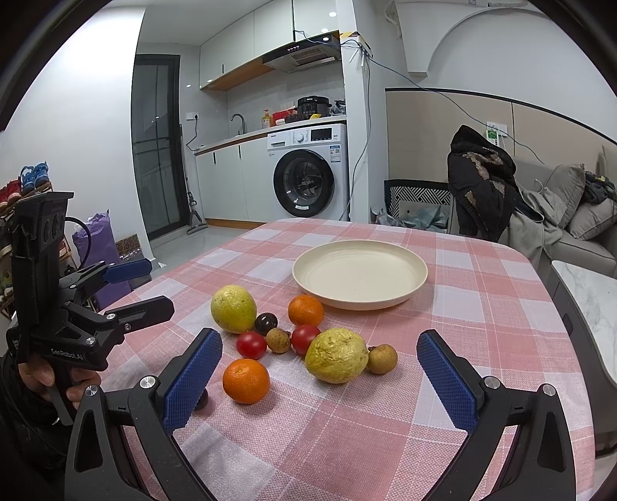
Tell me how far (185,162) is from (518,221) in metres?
2.959

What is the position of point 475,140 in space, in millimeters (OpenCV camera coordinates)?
(838, -678, 927)

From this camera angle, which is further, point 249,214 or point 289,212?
point 249,214

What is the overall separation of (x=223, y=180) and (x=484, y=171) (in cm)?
220.5

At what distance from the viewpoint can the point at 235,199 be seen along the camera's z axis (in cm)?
214.8

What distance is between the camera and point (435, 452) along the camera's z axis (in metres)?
0.116

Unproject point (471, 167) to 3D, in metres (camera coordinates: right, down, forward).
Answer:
(0.715, -0.467, 0.871)

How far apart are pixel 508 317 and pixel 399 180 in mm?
1761

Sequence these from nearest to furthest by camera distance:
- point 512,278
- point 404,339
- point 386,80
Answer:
point 404,339
point 512,278
point 386,80

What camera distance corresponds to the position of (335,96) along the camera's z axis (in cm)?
176.1

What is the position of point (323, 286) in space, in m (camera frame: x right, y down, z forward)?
(0.006, 0.029, 0.337)

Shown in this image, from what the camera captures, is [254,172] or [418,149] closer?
[418,149]

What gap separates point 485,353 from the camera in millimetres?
192

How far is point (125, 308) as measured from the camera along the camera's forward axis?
11.9cm

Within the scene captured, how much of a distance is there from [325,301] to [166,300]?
0.177 metres

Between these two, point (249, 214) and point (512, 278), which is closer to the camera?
point (512, 278)

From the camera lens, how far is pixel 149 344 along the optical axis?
23.3 cm

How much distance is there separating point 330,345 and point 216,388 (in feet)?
0.388

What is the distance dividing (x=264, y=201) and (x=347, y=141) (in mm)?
922

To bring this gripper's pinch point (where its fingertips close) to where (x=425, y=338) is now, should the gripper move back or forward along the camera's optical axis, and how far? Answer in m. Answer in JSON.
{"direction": "back", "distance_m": 0.031}

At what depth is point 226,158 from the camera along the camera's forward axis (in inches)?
78.78

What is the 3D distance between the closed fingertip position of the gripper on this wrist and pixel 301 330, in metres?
0.097

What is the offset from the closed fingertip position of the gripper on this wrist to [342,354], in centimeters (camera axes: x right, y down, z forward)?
(1.7, 3.1, 4.3)

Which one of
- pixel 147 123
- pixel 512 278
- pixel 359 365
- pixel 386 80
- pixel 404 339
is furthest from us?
pixel 147 123

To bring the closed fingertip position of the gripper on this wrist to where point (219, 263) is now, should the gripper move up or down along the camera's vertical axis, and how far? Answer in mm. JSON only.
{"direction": "up", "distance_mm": 42}

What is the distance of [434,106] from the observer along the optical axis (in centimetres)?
139.2

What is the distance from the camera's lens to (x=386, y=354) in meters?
0.191
